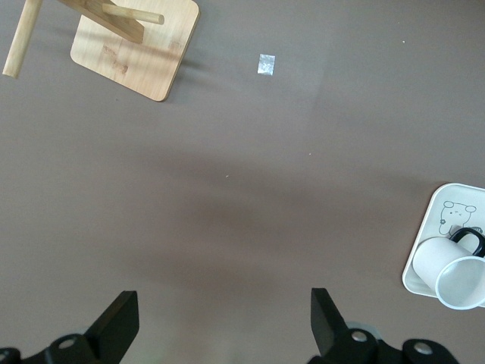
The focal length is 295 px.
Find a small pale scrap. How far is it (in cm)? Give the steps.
Position in the image: (265, 65)
Edge pixels: (265, 75), (266, 55)
Apparent size = √((266 - 265)² + (75 - 55)²) = 20 px
Physical size ≈ 3.0 cm
Depth = focal length · physical size / apparent size = 295 · 3.0 / 20 = 44.2 cm
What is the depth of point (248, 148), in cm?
49.5
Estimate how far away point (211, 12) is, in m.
0.445
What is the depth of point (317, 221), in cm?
52.4
